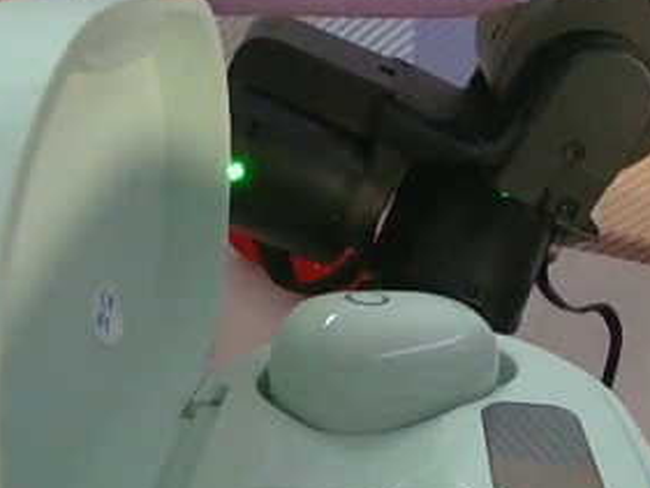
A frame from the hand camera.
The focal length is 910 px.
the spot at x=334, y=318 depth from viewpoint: 8.3 cm.
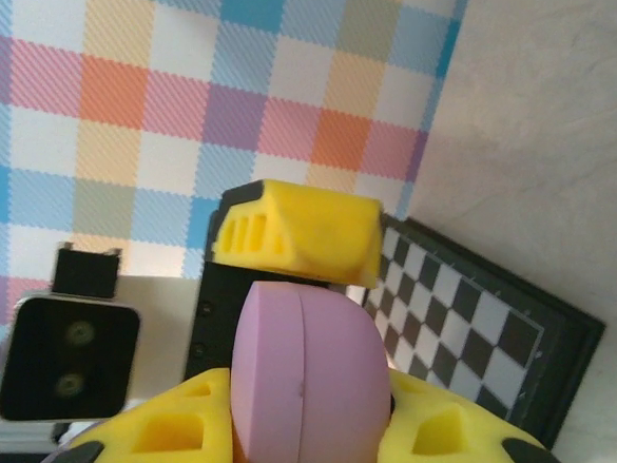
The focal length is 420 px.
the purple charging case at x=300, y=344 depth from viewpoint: 6.6 cm.
